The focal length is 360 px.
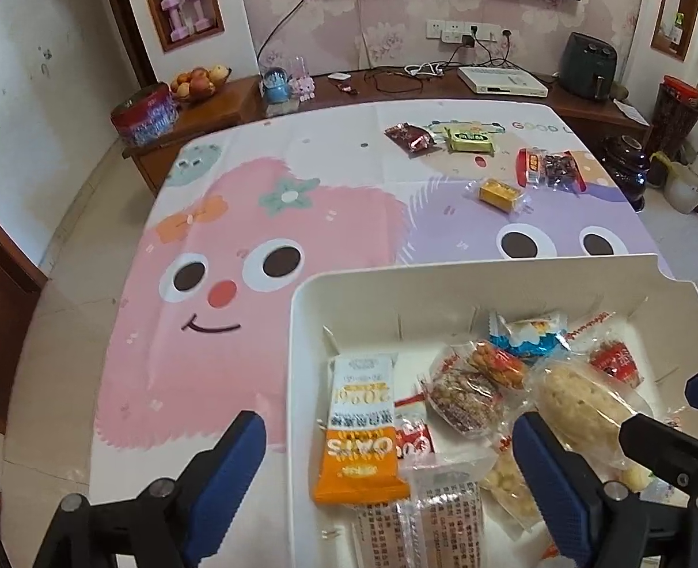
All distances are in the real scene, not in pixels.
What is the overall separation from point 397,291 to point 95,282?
172.8cm

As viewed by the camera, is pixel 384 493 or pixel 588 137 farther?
pixel 588 137

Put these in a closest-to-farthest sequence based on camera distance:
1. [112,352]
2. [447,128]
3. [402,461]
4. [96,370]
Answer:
[402,461], [112,352], [447,128], [96,370]

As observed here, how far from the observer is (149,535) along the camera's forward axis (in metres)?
0.05

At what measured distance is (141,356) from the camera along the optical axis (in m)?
0.32

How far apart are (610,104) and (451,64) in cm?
77.6

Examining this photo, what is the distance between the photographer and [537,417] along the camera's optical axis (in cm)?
9.6

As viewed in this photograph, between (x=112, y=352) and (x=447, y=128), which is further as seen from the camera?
(x=447, y=128)

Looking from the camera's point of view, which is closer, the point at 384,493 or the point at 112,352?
the point at 384,493

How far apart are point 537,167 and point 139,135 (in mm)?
1226

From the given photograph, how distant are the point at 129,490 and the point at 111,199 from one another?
217.7cm

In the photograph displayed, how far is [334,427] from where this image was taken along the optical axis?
0.676 feet

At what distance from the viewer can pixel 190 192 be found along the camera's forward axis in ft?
1.55

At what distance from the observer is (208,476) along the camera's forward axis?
0.08 meters

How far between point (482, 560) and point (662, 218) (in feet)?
6.05

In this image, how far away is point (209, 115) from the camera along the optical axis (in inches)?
42.77

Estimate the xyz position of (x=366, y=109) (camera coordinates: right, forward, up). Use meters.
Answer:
(0.023, 0.540, 0.290)

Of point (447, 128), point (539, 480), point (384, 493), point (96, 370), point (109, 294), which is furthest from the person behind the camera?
point (109, 294)

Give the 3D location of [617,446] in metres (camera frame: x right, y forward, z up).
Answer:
(0.167, 0.157, -0.098)

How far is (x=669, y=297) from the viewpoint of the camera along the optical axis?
21.0 centimetres

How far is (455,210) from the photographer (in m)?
0.38

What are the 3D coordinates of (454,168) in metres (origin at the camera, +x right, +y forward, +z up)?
(0.129, 0.420, 0.150)

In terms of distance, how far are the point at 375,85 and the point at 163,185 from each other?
1.08 meters
